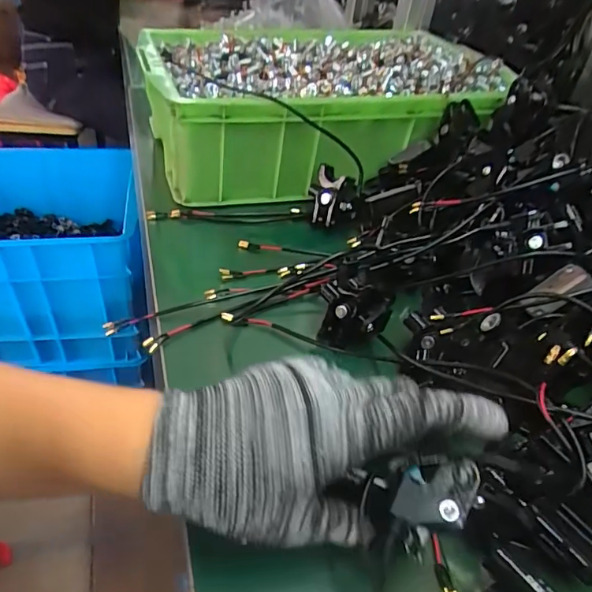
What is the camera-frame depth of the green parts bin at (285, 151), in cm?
61.7
